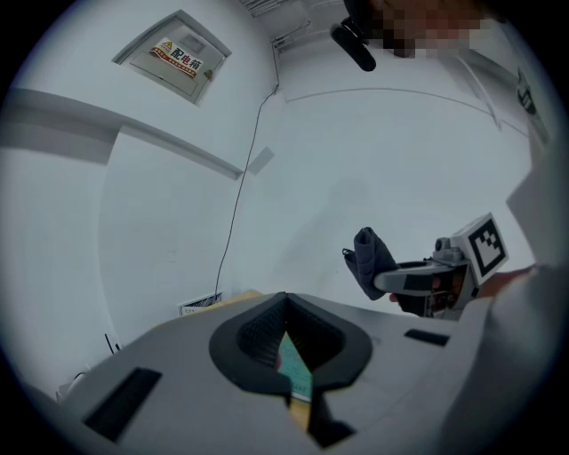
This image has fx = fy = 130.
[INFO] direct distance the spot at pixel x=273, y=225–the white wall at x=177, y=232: 51.4 centimeters
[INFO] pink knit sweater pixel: no pink knit sweater in this image
